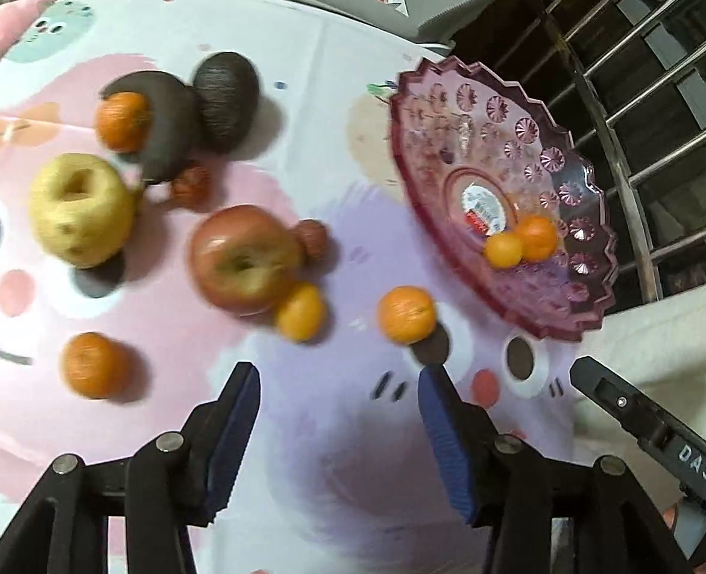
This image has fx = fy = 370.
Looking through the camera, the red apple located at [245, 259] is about 8 inches away.
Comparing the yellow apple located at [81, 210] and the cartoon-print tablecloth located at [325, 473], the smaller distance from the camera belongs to the yellow apple.
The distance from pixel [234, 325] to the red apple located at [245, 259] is 2 inches.
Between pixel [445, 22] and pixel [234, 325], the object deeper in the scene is pixel [445, 22].
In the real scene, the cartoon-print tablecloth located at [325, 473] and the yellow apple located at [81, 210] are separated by 9 inches, point to point.
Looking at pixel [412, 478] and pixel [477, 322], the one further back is pixel [477, 322].
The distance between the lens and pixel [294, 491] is 8 inches.
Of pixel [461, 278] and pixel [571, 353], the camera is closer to pixel [461, 278].
